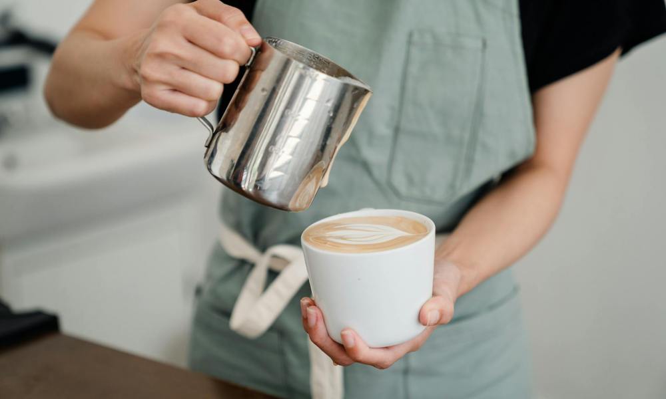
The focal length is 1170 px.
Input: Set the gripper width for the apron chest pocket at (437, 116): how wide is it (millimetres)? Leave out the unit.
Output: 69
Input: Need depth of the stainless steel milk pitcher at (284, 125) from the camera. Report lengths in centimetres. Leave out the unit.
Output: 77.9
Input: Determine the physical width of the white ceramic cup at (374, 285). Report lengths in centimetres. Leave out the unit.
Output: 9.6
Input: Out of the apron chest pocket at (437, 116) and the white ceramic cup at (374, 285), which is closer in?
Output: white ceramic cup
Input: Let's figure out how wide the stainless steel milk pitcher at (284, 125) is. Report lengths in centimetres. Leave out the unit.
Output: 7.9
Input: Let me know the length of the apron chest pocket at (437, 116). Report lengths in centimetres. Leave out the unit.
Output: 15.3
